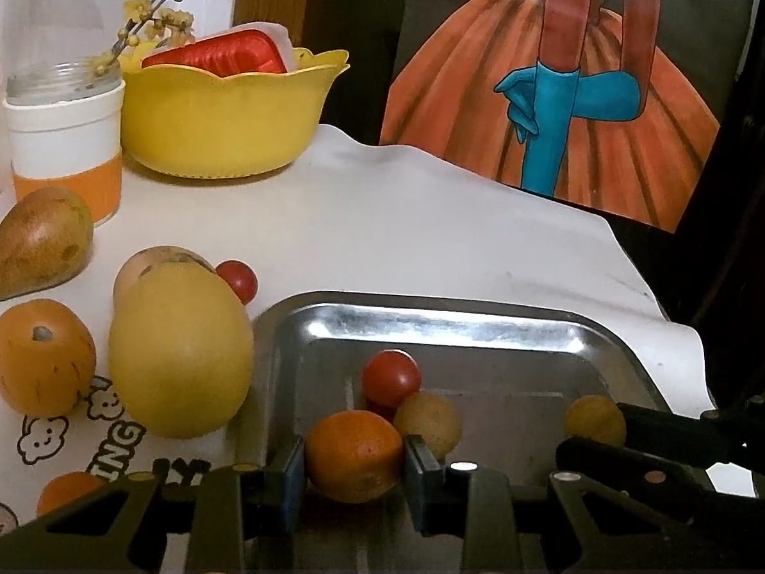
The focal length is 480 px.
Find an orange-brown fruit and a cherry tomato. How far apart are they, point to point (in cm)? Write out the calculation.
Orange-brown fruit: at (41, 354), depth ≈ 14.6 cm
Cherry tomato: at (389, 378), depth ≈ 19.1 cm
Gap across the image ≈ 12.9 cm
Depth gap = 19.1 − 14.6 = 4.5 cm
Distance = √(gap across the image² + depth gap²) = √(12.9² + 4.5²) = 13.7 cm
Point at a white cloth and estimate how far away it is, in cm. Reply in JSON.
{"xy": [322, 241], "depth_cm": 31.0}
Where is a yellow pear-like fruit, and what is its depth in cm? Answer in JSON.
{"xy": [180, 346], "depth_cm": 14.6}
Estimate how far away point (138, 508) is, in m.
0.08
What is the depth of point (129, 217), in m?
0.30
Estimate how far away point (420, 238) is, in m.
0.34
